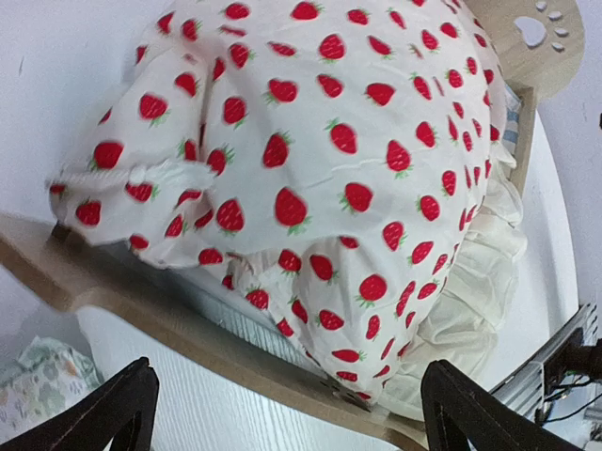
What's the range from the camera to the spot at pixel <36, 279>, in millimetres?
111 mm
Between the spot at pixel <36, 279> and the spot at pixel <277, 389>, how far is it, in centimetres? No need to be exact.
15 cm
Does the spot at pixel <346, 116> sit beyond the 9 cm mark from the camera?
yes
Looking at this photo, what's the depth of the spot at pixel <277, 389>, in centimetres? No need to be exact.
19 cm
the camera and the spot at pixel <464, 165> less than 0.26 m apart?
yes
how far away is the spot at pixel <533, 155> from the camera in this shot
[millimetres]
523 mm
